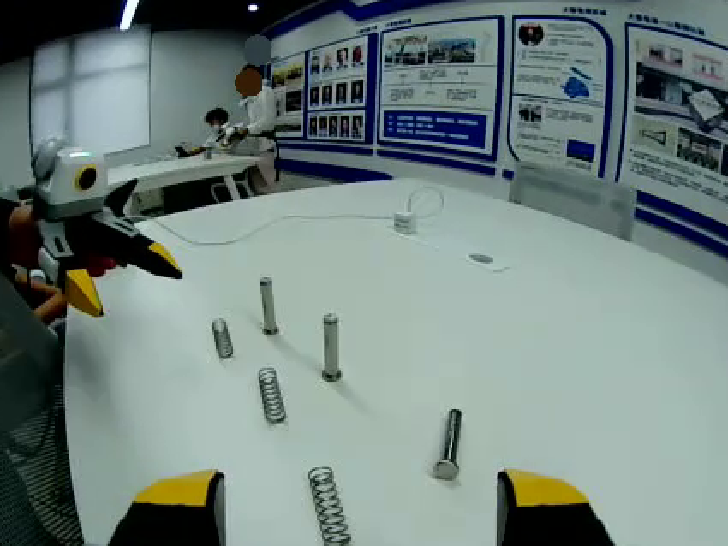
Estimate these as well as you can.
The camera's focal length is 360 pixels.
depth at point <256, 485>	19.1 centimeters.
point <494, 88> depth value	210.7 centimeters.
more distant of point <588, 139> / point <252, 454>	Point <588, 139>.
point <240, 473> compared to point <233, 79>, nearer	Point <240, 473>.
